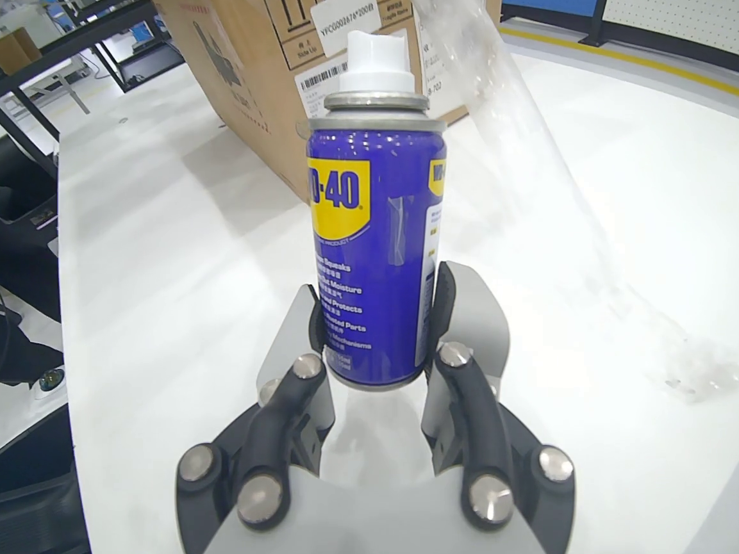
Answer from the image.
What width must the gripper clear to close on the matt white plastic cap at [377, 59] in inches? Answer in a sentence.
The real-world width of the matt white plastic cap at [377, 59] is close to 0.7 in.
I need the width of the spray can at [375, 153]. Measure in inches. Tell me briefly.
The width of the spray can at [375, 153] is 1.5 in.
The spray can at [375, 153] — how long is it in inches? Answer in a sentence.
Tip to tip, the spray can at [375, 153] measures about 4.3 in.
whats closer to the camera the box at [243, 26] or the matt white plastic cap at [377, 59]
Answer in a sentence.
In the comparison between the box at [243, 26] and the matt white plastic cap at [377, 59], the closer to the camera is the matt white plastic cap.
